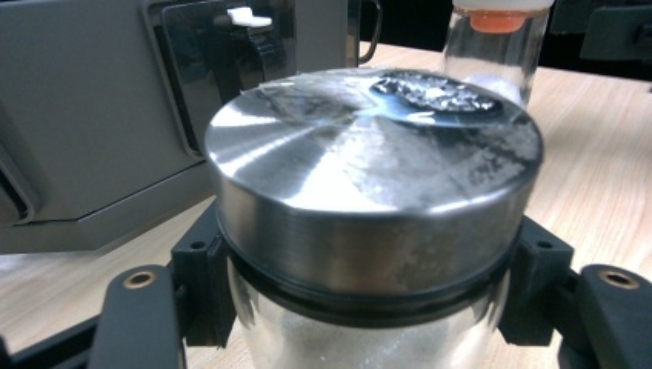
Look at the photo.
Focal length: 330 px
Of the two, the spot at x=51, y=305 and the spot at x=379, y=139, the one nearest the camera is the spot at x=379, y=139.
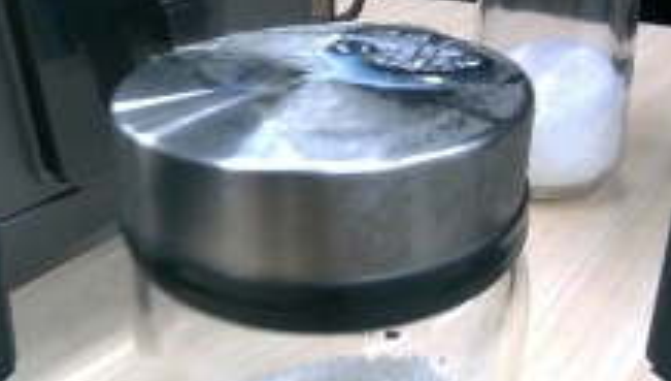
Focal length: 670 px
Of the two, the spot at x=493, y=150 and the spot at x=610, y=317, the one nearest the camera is the spot at x=493, y=150.
